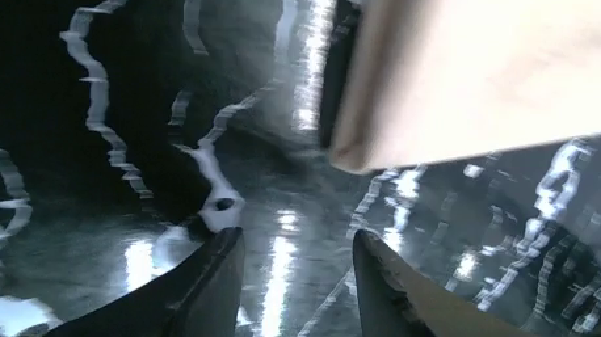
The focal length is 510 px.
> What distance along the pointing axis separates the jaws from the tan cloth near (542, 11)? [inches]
I'd say 1.8 inches.
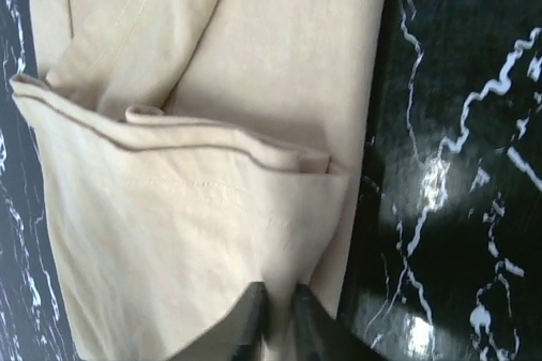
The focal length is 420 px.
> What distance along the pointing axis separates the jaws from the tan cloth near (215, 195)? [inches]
I'd say 1.6 inches.
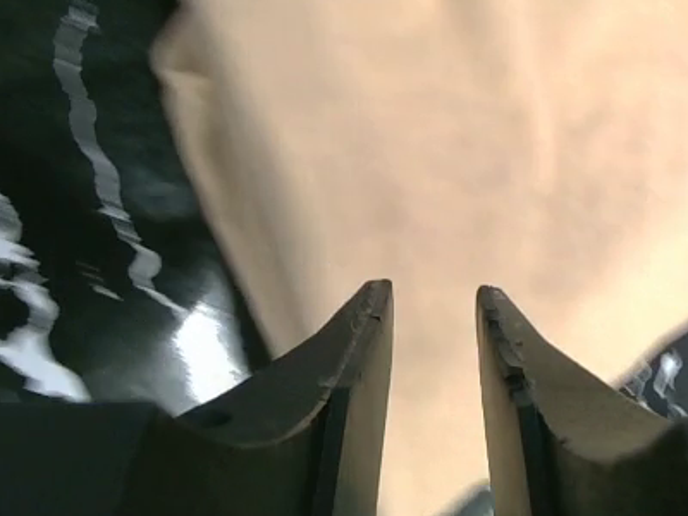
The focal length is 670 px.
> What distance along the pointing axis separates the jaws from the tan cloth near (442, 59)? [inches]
I'd say 4.1 inches.
